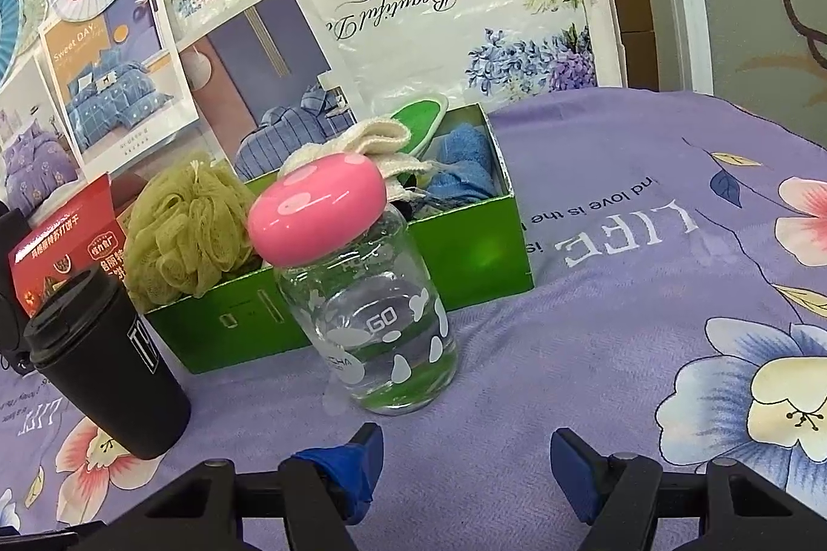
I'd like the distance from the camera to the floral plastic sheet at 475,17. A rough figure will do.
43 centimeters

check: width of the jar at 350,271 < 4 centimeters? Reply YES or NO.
NO

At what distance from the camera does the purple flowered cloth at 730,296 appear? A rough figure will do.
23 centimeters

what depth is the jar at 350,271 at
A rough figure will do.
19 centimeters

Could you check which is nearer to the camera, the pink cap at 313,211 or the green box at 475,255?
The pink cap

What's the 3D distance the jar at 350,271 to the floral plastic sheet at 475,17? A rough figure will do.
41 centimeters

